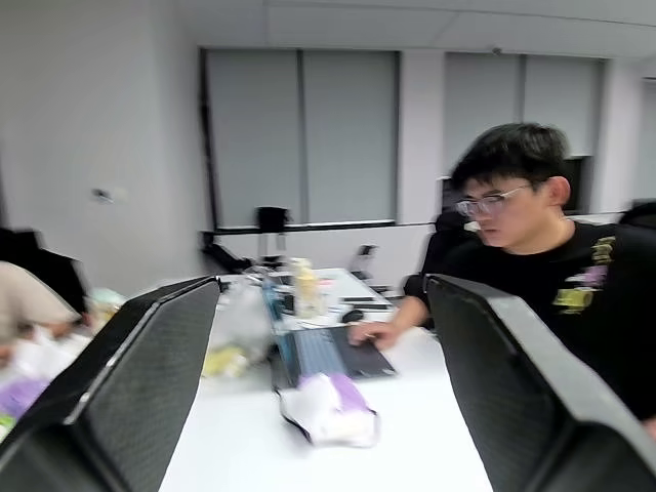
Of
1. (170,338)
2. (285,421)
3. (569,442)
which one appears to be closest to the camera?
(569,442)

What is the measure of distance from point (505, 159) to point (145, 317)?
2.284 feet

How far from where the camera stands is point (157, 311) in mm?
68

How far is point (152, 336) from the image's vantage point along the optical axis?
65 mm

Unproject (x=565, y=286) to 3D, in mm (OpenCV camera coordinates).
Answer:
(506, 50, 661)

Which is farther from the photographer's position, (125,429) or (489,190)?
(489,190)

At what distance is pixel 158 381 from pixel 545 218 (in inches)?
30.47

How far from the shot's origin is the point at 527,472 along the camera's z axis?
2.26 inches

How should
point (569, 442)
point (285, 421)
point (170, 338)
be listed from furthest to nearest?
point (285, 421), point (170, 338), point (569, 442)

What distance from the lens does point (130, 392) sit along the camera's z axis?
2.37 inches

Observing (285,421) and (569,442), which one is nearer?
(569,442)

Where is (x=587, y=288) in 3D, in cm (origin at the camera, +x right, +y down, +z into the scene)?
(53.0, 5.2, 63.1)

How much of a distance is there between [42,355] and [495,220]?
997mm

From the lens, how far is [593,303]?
623 mm

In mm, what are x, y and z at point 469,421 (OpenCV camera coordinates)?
(35, 39, 76)

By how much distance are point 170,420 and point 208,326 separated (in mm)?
28

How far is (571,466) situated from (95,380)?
0.266ft

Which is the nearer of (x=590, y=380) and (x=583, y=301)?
(x=590, y=380)

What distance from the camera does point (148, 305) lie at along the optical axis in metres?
0.07

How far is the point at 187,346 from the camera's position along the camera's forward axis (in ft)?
0.26

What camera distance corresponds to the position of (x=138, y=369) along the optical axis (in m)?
0.06

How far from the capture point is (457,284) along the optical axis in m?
0.08
